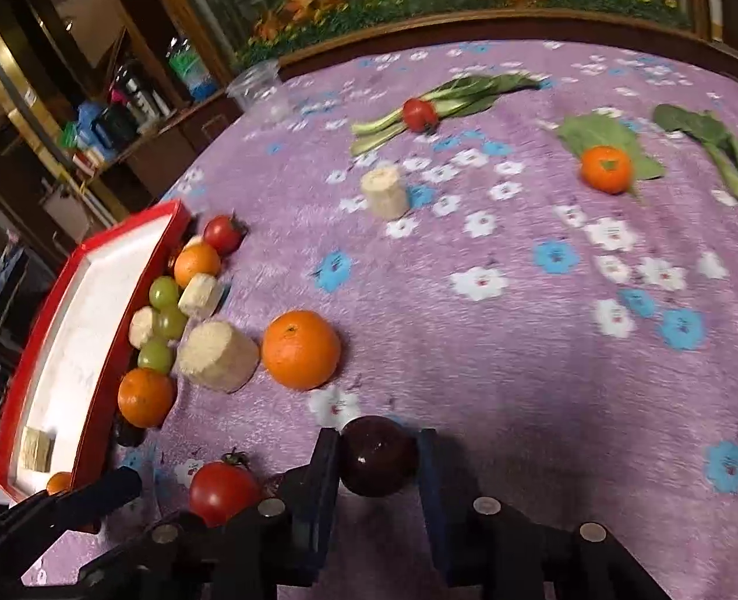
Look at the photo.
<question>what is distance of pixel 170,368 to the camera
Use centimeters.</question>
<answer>The depth of pixel 170,368 is 20.5 centimeters.</answer>
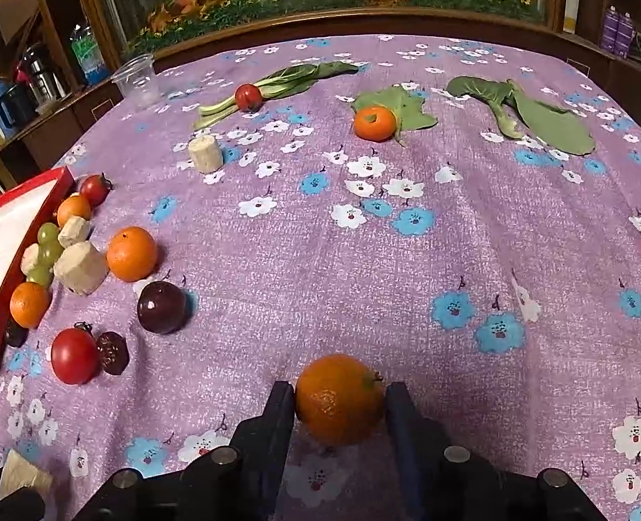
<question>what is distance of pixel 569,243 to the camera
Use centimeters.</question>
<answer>The depth of pixel 569,243 is 17.5 centimeters.</answer>
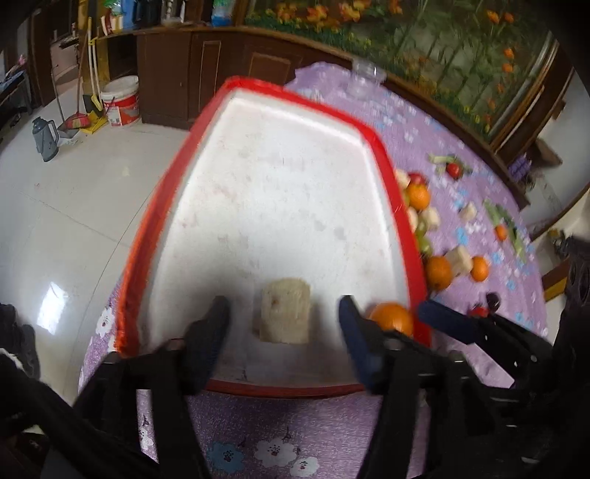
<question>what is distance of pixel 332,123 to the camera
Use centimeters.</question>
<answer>The depth of pixel 332,123 is 26.5 centimeters.</answer>
